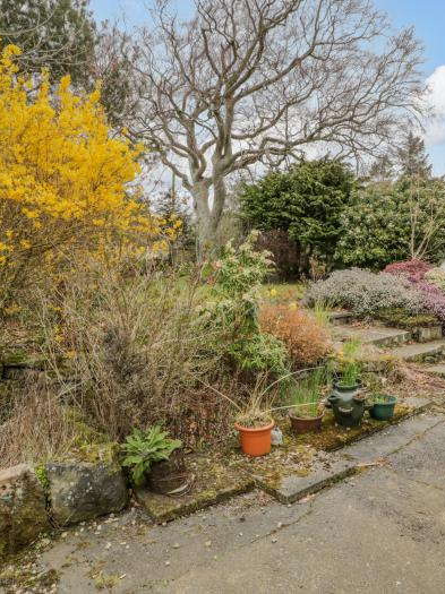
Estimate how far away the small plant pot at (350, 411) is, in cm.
372.9
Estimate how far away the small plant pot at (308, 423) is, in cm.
364.1
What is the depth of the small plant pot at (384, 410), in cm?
395.7
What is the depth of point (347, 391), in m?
3.697
